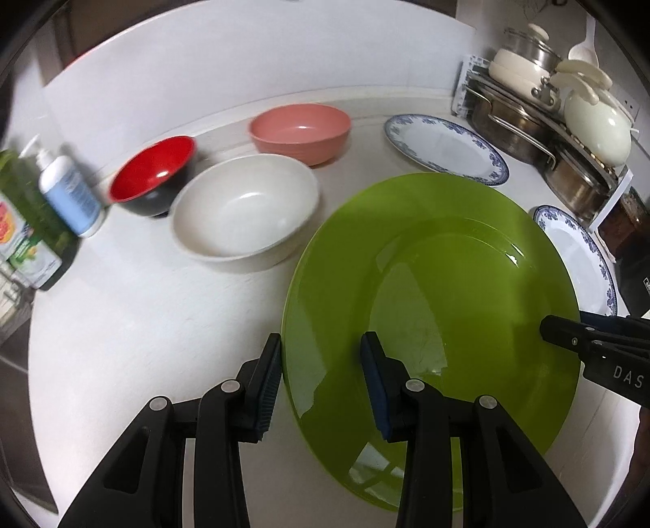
**Question:** is the white bowl seen at (243, 207) more distant from the lens than the pink bowl seen at (300, 130)
Reply YES or NO.
**Answer:** NO

**Question:** Along the camera's viewing axis, how much farther is the surface at (344, 164) than the surface at (393, 466)?
**Answer:** From the camera, the surface at (344, 164) is more distant than the surface at (393, 466) by 202mm.

**Question:** Which lies at the greater depth: the large green plate seen at (447, 284) or the surface at (346, 452)?
**Answer:** Comparing the large green plate seen at (447, 284) with the surface at (346, 452), the object at greater depth is the large green plate seen at (447, 284).

**Question:** How far off is the surface at (435, 458) from whoever took this picture?
**Answer:** Along the camera's viewing axis, the surface at (435, 458) is 45mm out.

**Question:** Which is the more faraway one, the surface at (215, 364) or the red bowl seen at (154, 174)?
**Answer:** Of the surface at (215, 364) and the red bowl seen at (154, 174), the more remote from the camera is the red bowl seen at (154, 174).

**Question:** Roughly how far is the pink bowl seen at (300, 130) from the red bowl seen at (154, 174) in the actual scene?
**Answer:** Between the pink bowl seen at (300, 130) and the red bowl seen at (154, 174), the distance is 204mm.

**Question:** Along the viewing direction, how far away is the surface at (504, 352)?
**Answer:** Along the camera's viewing axis, the surface at (504, 352) is 128mm out.

